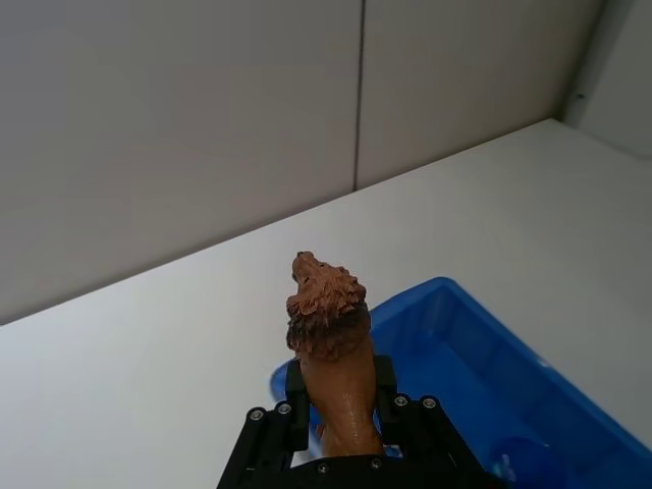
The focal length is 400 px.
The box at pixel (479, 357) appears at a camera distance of 340 millimeters.
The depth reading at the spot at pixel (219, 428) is 325 millimeters.
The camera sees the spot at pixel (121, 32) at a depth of 319 millimeters.
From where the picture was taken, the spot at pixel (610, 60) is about 623 millimeters away.
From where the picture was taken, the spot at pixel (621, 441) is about 249 millimeters away.
